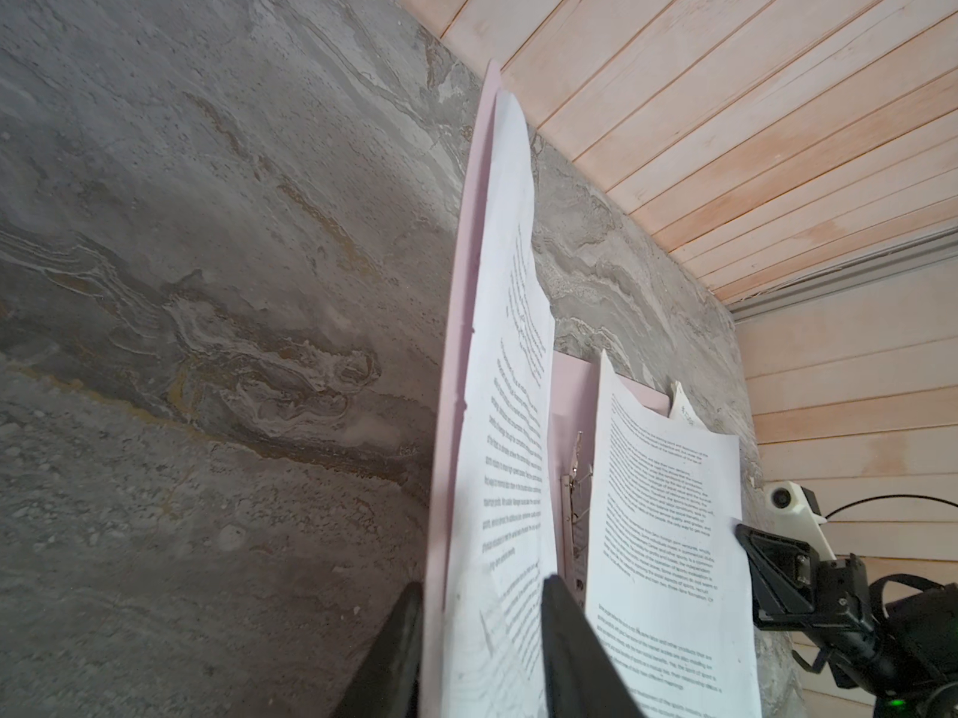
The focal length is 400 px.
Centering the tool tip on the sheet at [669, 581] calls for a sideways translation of 6.8 in right.
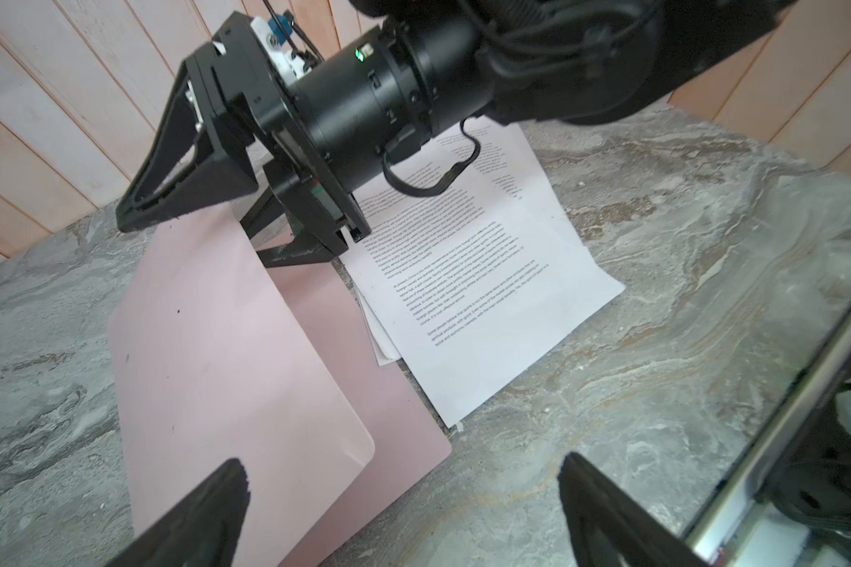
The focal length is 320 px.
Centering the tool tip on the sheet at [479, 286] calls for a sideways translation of 3.3 in right.
